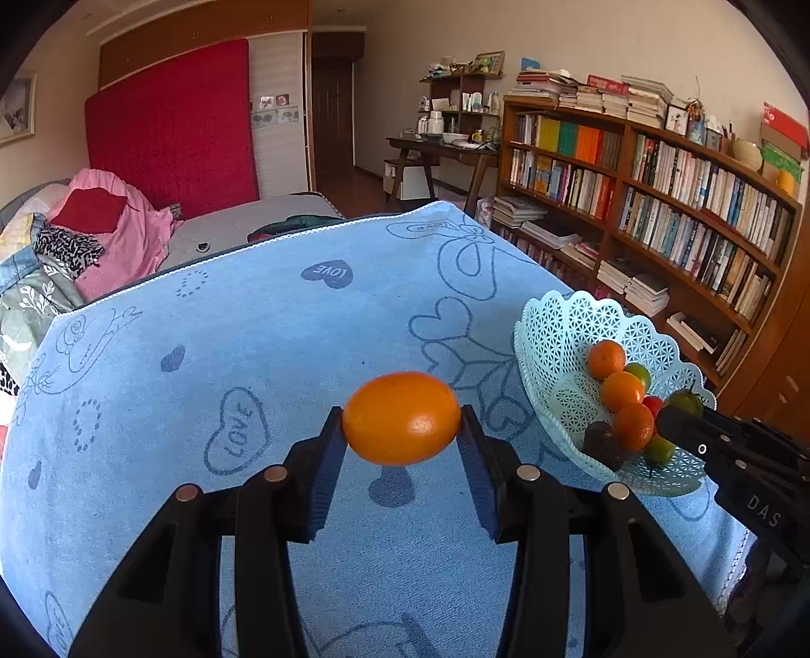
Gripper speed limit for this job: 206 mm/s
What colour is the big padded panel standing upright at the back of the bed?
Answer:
Deep red
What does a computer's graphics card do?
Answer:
It processes and renders the images that are shown on the screen.
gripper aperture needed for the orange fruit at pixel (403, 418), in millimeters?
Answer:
43
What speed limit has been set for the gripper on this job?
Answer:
The gripper speed limit is 206 mm/s.
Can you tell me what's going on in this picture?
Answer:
A two-fingered gripper holds an orange fruit above a blue patterned cloth, with a basket of fruit to the right and a bed and bookshelves behind.
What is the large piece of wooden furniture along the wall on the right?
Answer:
A bookcase full of books
